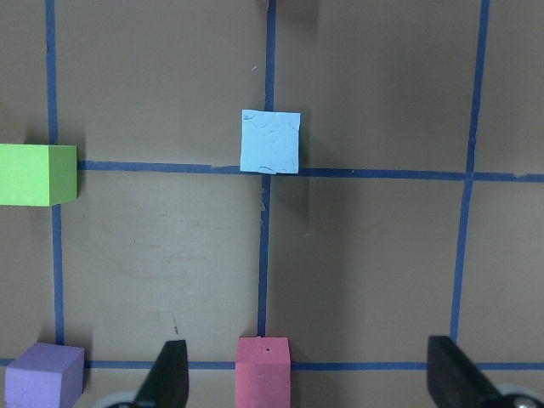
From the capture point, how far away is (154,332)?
1.414 feet

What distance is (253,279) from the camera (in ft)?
1.41

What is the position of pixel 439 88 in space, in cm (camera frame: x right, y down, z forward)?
(17.3, -12.2, 41.2)

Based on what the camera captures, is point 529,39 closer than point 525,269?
Yes

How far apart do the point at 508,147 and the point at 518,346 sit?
0.23 meters

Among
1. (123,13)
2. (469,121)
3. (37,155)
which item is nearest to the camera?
(37,155)

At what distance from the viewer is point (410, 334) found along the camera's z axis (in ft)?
1.46

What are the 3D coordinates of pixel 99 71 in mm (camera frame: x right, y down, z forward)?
(-175, -135, 396)

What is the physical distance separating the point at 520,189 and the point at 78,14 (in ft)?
1.62

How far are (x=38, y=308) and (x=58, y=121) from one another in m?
0.20

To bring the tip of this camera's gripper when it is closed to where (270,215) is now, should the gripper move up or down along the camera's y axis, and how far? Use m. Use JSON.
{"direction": "up", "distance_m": 0.047}

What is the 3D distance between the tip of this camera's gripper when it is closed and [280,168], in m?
0.24

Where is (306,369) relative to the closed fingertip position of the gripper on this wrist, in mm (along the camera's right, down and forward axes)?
(24, 127, 283)

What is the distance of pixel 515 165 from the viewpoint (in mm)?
425

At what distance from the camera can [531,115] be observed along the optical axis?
0.42m

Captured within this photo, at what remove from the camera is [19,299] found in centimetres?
42.0

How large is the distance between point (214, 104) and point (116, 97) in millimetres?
99

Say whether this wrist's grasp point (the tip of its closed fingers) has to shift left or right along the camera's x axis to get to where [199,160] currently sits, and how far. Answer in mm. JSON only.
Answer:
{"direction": "left", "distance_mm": 90}

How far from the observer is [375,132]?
41.4 centimetres

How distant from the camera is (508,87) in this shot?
41.4cm

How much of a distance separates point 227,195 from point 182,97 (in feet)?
0.36

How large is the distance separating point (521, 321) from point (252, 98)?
39.2 cm

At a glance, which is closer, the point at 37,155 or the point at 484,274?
the point at 37,155

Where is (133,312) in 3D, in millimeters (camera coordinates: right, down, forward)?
(-153, 116, 427)

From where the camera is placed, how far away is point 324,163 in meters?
0.42

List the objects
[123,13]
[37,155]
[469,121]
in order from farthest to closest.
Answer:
[469,121], [123,13], [37,155]
